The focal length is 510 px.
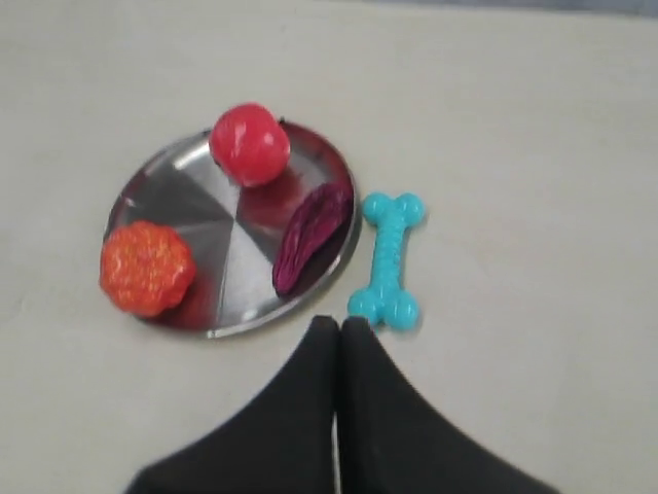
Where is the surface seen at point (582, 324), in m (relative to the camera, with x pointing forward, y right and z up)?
(0.415, 0.206, -0.080)

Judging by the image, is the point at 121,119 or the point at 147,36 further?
the point at 147,36

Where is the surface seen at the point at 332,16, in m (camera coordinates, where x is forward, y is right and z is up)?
(0.706, 0.006, 0.290)

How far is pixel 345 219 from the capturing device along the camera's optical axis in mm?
494

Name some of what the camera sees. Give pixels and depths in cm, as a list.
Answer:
- bone [388, 261]: 44.4 cm
- plate [170, 176]: 56.9 cm

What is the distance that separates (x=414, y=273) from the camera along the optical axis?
0.463 m

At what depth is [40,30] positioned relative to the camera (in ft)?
2.650

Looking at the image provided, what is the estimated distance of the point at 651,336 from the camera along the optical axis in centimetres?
40.2

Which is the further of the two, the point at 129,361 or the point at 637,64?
the point at 637,64

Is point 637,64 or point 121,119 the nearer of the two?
point 637,64

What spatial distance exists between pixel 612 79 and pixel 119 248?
537 millimetres

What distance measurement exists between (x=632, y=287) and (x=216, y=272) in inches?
14.50

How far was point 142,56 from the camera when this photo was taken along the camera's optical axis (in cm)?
72.3

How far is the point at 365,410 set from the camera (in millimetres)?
77

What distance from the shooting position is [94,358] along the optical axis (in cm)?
46.4

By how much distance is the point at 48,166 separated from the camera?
2.038 feet

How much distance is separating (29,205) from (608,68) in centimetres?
67.3

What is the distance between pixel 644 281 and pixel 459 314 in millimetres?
155
